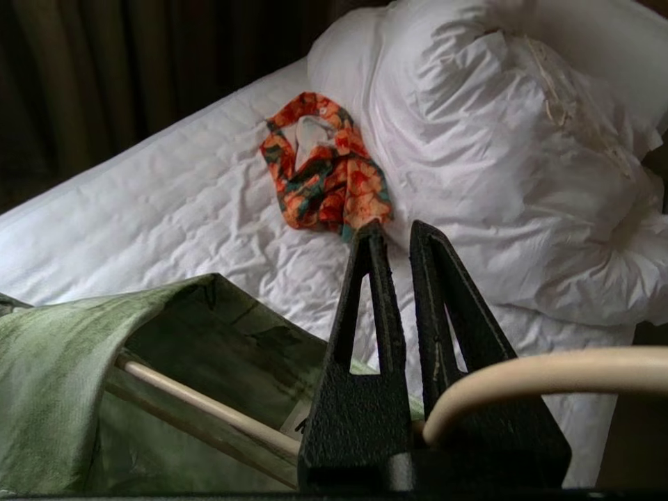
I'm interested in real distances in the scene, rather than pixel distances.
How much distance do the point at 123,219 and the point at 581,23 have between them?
1.16m

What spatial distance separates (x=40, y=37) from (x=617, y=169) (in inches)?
62.15

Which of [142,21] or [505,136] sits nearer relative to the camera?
[505,136]

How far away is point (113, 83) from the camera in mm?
1574

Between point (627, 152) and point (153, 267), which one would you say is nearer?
point (153, 267)

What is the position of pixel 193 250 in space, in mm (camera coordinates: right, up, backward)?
(-274, -1, -899)

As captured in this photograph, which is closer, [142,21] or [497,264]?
[497,264]

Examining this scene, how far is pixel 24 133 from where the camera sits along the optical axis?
1602 millimetres

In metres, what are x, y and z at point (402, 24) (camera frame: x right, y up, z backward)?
(0.155, 0.512, -1.001)

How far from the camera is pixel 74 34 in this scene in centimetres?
138.1

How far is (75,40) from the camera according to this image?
54.87 inches

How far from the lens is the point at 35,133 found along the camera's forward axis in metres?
1.62

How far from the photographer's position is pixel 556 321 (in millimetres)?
962

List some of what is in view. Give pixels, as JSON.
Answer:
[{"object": "hanger", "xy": [614, 372]}]

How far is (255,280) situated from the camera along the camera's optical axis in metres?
0.89

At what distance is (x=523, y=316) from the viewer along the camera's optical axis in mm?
953

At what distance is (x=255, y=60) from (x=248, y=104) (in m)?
0.93

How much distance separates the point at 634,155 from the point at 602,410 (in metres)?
0.68
